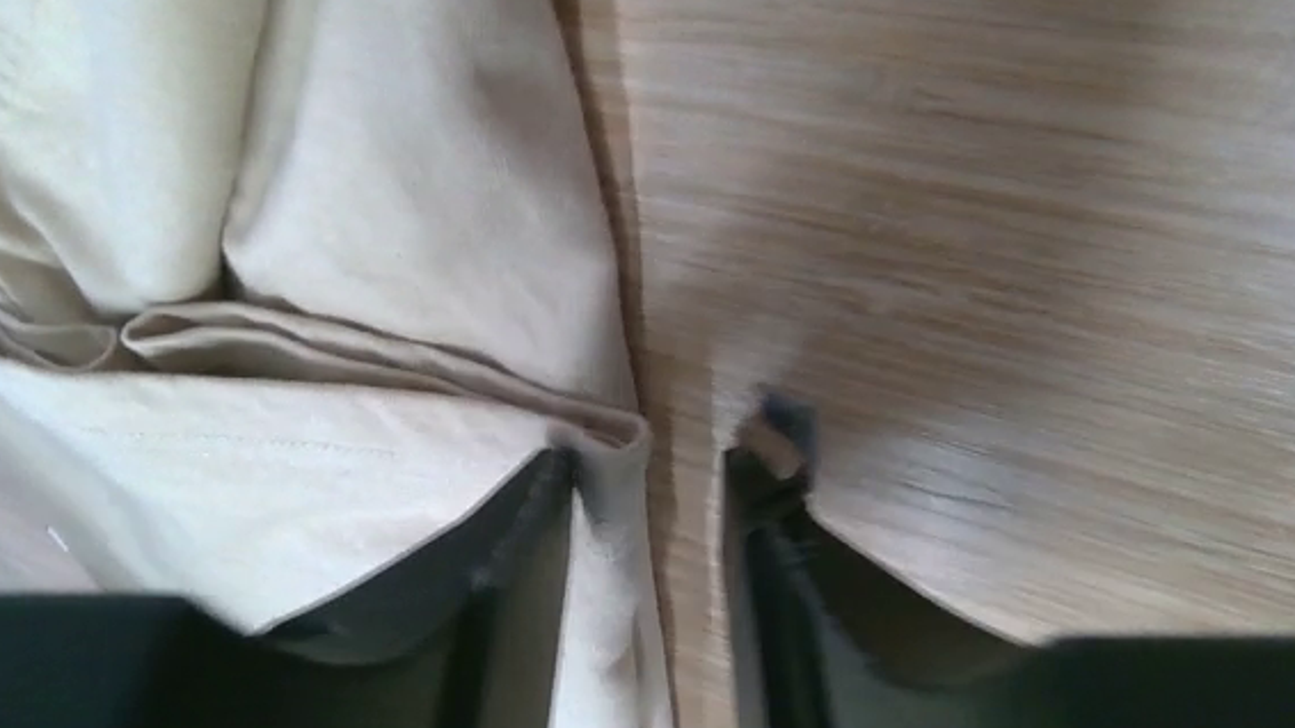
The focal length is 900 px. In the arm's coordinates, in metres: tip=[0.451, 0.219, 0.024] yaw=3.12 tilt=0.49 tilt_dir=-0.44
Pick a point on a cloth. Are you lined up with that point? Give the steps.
Cloth: at (273, 266)
Going straight down, the gripper lands at: (643, 466)
Offset right in the image ≈ -0.065 m
Offset up in the image ≈ 0.026 m
Image right, in the arm's axes = (cos(yaw), sin(yaw)) = (cos(3.12), sin(3.12)) = (-1.000, 0.022)
Image up, in the arm's axes = (-sin(yaw), cos(yaw)) = (-0.022, -1.000)
Move = offset right × image right + offset up × image up = -0.065 × (-1.000, 0.022) + 0.026 × (-0.022, -1.000) = (0.064, -0.027) m
New position = tip + move = (0.451, 0.219) + (0.064, -0.027) = (0.515, 0.192) m
Distance to move = √(0.064² + (-0.027)²) = 0.069 m
Lined up (within 0.02 m)? 0.069 ≥ 0.02, so no
